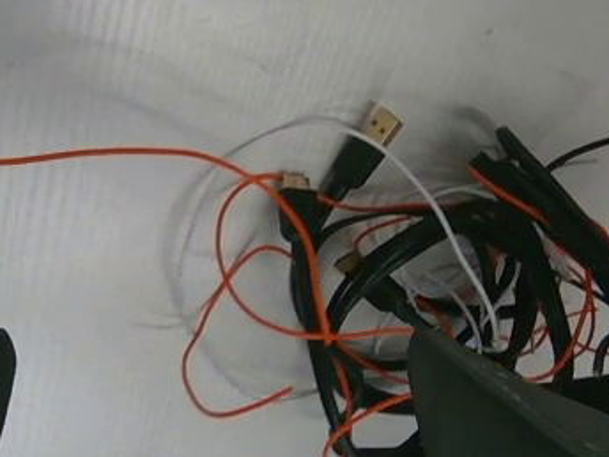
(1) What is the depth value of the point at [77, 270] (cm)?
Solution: approx. 24.4 centimetres
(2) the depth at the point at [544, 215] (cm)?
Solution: approx. 28.5 centimetres
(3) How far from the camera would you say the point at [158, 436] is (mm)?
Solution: approx. 302 millimetres
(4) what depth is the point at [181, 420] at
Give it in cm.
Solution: approx. 30.4 centimetres
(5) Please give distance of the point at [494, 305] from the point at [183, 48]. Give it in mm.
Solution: approx. 185 millimetres
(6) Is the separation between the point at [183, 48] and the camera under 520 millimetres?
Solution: yes
